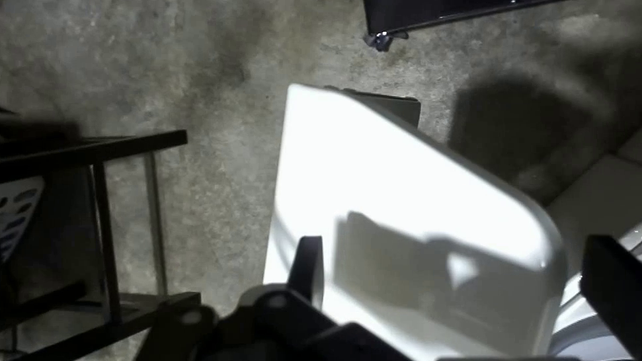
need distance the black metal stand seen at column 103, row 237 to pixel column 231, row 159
0.3 m
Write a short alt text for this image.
A gripper's view of a shiny white surface and a black metal frame on a grey floor.
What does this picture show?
It shows a bright white panel-like object with a rounded corner above a grey, mottled floor, with a black metal frame to the left and dark gripper parts at the bottom.
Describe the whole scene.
A glossy white object with a rounded corner fills much of the middle and lower right, brightly lit and crossed by a shadow. Around it is a worn, concrete-looking floor, with a black metal frame and a white piece with holes on the left and part of a black object at the top. Dark gripper parts show along the bottom, and more pale surfaces are visible at the right edge.
